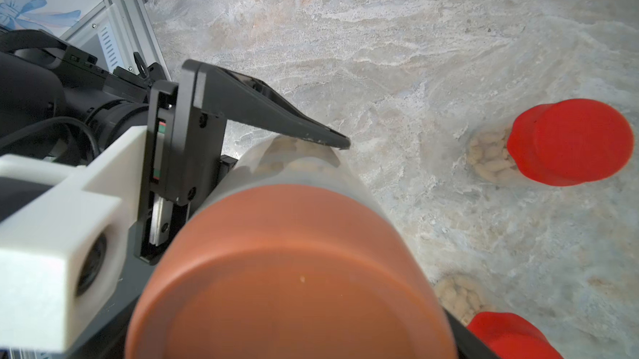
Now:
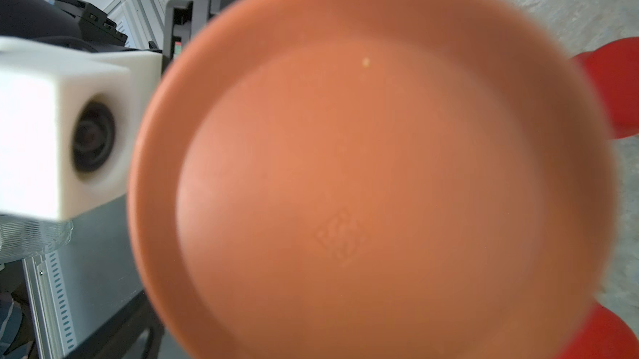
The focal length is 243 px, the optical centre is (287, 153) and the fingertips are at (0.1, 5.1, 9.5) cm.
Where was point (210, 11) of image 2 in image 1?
[193, 103]
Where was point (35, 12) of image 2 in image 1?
[18, 85]
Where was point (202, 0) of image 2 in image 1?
[186, 92]
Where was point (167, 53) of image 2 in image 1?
[151, 129]
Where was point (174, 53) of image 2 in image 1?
[158, 133]
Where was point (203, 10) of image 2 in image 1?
[186, 101]
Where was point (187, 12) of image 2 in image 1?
[171, 98]
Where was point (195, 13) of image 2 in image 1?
[179, 101]
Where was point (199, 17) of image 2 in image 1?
[182, 105]
